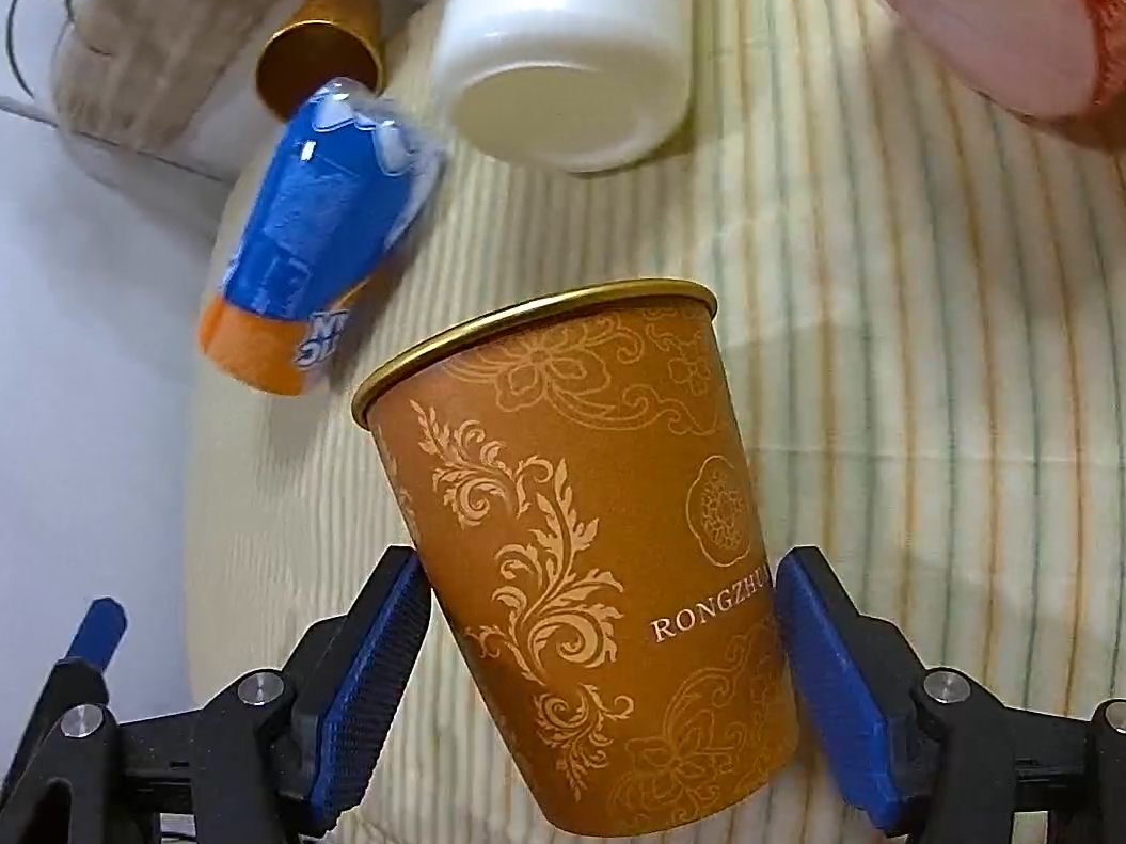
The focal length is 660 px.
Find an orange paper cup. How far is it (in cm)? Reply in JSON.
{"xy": [591, 553], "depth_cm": 9.1}
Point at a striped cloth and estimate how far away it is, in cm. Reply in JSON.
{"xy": [1094, 426], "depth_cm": 10.2}
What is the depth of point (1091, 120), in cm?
10.7
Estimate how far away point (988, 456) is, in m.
0.115
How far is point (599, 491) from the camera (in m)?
0.091
